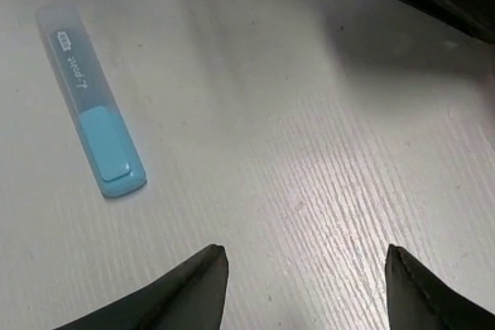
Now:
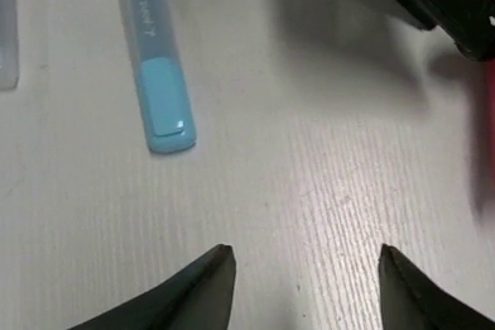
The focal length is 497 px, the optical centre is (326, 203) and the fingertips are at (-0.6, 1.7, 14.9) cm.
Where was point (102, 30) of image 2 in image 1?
[39, 92]
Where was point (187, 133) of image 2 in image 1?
[136, 173]
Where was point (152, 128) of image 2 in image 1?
[100, 174]
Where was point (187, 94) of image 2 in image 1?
[129, 136]
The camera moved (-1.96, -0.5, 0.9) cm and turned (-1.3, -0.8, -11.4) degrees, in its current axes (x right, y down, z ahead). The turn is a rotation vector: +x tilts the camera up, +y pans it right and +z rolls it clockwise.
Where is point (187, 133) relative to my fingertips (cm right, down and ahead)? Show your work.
In image 1: (136, 173)
Lens distortion: small
Without the rotation = (136, 173) rotated by (1.3, 0.8, 11.4) degrees = (154, 126)
Parallax in x = 154 - 187 = -33 px
Pixels from centre = 154 - 326 = -172 px
Depth = (focal length * move right - pixels from centre * move ahead) / parallax = (497 * (-1.96) - (-172) * 0.9) / (-33) = (-974.12 - (-154.8)) / (-33) = -819.32 / (-33) = 24.8 cm
Right of the camera = (x - centre x) * depth / focal length = (187 - 326) * 24.8 / 497 = -6.9 cm
Down from the camera = (y - centre y) * depth / focal length = (133 - 203) * 24.8 / 497 = -3.5 cm
Offset = (right, down, depth) - fingertips = (-6.9, -3.5, 24.8) - (-0.6, 1.7, 14.9) = (-6.3, -5.2, 9.9) cm
Between the fingers? no
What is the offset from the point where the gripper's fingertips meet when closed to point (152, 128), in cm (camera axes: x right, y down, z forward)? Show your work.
In image 1: (100, 174)
Lens distortion: small
Without the rotation = (100, 174) rotated by (1.3, 0.8, 11.4) degrees = (119, 120)
Parallax in x = 119 - 152 = -33 px
Pixels from centre = 119 - 326 = -207 px
Depth = (focal length * move right - pixels from centre * move ahead) / parallax = (497 * (-1.96) - (-207) * 0.9) / (-33) = (-974.12 - (-186.3)) / (-33) = -787.82 / (-33) = 23.9 cm
Right of the camera = (x - centre x) * depth / focal length = (152 - 326) * 23.9 / 497 = -8.4 cm
Down from the camera = (y - centre y) * depth / focal length = (128 - 203) * 23.9 / 497 = -3.6 cm
Offset = (right, down, depth) - fingertips = (-8.4, -3.6, 23.9) - (-0.6, 1.7, 14.9) = (-7.8, -5.3, 9.0) cm
Between the fingers? no
